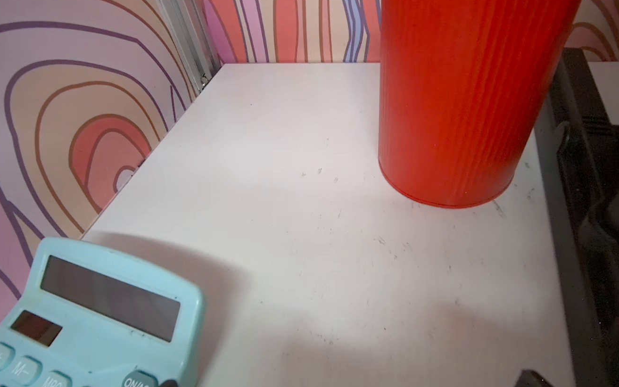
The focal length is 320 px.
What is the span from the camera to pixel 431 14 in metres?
0.153

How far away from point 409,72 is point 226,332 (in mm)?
173

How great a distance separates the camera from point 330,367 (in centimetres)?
16.0

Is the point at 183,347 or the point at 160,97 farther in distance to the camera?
the point at 160,97

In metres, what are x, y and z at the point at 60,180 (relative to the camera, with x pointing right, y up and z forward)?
(-0.220, 0.009, 0.303)

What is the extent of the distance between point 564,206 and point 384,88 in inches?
4.96

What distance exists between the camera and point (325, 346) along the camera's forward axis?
0.168 m

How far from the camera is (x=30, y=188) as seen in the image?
0.923ft

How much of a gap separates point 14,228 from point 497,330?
0.354 metres

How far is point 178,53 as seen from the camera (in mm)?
440

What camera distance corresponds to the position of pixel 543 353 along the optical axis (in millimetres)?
146

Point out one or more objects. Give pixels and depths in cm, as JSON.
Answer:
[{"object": "blue calculator", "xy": [27, 381], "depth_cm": 15.7}, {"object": "red bucket", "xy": [468, 77], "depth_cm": 16.0}]

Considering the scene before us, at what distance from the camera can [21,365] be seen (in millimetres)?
164

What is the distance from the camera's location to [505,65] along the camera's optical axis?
0.154 meters

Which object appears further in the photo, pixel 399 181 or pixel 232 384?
pixel 399 181

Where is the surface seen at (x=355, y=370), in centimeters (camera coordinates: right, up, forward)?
(2.4, -8.7, 15.7)

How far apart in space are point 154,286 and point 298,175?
13.7 centimetres

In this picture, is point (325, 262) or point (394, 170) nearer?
point (325, 262)
